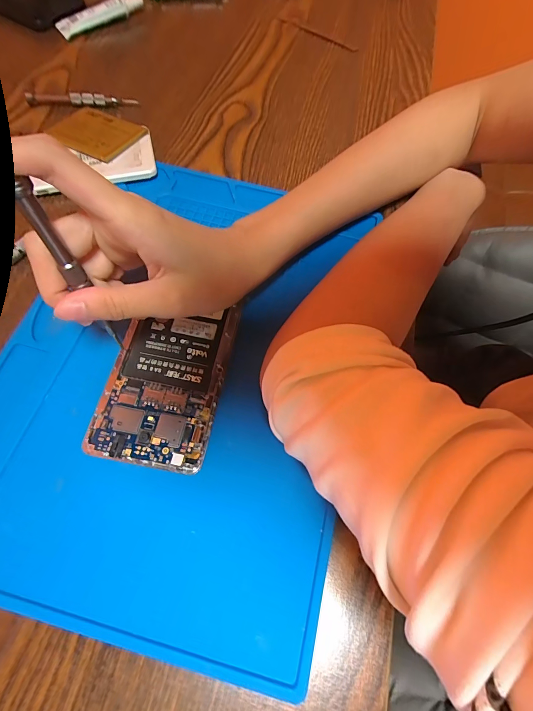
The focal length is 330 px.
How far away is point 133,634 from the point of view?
159 millimetres

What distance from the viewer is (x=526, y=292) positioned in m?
0.522

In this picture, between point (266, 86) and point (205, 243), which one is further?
point (266, 86)

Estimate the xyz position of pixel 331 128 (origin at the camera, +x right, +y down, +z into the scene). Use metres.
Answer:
(0.065, -0.225, 0.325)

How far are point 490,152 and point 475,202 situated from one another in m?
0.041

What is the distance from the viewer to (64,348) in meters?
0.215

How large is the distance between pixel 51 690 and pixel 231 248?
9.27 inches

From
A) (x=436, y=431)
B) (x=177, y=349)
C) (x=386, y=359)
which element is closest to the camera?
(x=436, y=431)

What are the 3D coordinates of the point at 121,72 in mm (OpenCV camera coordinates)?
(-159, -312, 360)

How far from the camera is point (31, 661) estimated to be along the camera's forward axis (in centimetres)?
15.5

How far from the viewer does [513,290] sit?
0.528m

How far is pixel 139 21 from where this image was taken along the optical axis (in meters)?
0.402

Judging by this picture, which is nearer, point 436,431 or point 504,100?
point 436,431

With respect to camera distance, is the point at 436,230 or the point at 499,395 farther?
the point at 499,395

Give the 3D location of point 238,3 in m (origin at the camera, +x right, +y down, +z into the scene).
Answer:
(-0.038, -0.480, 0.446)

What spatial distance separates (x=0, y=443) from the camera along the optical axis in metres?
0.191

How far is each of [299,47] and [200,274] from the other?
1.296 ft

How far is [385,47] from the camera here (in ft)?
1.327

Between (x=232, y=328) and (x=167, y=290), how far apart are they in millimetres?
61

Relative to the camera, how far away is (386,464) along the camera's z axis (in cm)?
10.6

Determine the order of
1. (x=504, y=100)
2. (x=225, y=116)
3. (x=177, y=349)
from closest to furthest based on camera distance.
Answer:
(x=177, y=349) < (x=504, y=100) < (x=225, y=116)

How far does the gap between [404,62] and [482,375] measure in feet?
1.263

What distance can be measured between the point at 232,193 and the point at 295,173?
0.216ft
